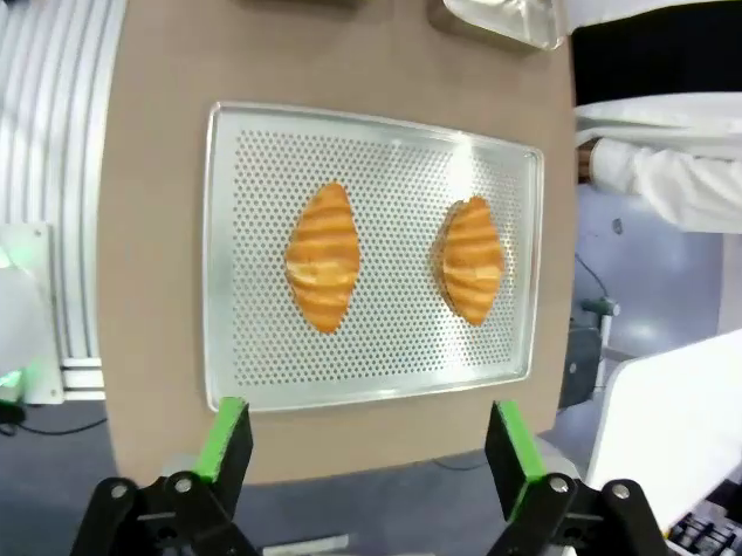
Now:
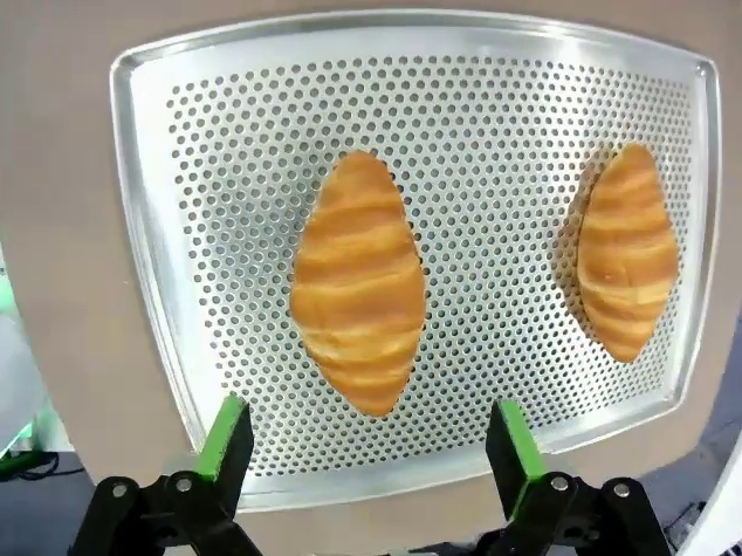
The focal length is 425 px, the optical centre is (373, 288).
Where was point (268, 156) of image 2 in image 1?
[286, 179]
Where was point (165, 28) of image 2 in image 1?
[242, 99]
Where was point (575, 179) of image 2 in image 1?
[442, 215]
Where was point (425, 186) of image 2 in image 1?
[361, 208]
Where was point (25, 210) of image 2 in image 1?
[127, 176]
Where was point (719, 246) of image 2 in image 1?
[544, 267]
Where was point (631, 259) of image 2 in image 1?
[470, 253]
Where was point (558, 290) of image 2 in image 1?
[431, 277]
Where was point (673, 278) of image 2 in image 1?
[500, 269]
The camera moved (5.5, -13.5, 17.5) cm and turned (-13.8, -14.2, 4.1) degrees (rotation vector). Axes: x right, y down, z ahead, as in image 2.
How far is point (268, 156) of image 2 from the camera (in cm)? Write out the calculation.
Same point in image 1: (286, 179)
Lens distortion: too large to triangulate
Depth by eye ~ 21.2 cm
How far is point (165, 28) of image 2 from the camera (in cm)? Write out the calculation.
Same point in image 1: (242, 99)
Lens distortion: too large to triangulate
Depth by eye ~ 18.0 cm
